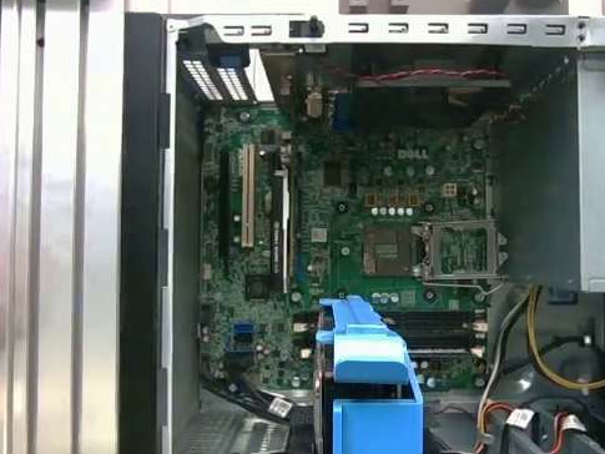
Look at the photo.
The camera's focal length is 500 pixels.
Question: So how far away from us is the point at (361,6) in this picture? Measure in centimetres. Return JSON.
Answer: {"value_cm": 42.6}

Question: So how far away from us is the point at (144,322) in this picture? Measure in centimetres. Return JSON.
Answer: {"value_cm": 26.8}

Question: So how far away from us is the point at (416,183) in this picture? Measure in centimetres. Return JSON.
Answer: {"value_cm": 42.2}

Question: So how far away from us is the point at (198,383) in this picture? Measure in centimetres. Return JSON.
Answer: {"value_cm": 41.5}

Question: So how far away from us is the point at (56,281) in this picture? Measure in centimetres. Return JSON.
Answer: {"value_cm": 45.0}

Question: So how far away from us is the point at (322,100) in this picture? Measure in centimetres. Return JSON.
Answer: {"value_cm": 41.1}

